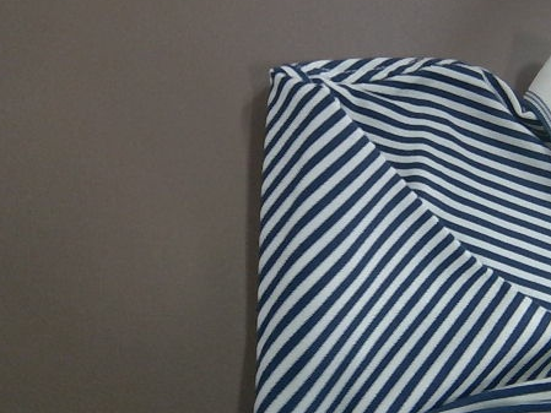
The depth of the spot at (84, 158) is 19.6 cm.
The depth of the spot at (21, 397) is 16.7 cm.
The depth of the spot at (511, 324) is 20.3 cm.
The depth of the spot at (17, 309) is 17.5 cm.
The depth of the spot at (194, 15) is 22.7 cm.
